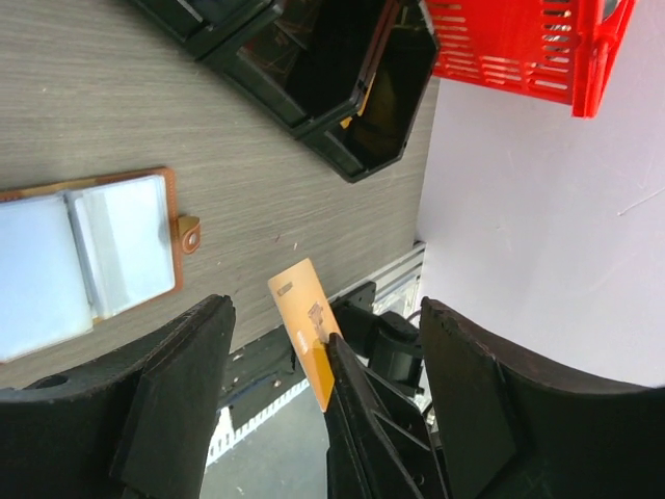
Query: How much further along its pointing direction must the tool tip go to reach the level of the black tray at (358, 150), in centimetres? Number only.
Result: 31.3
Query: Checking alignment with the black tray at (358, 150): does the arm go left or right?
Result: right
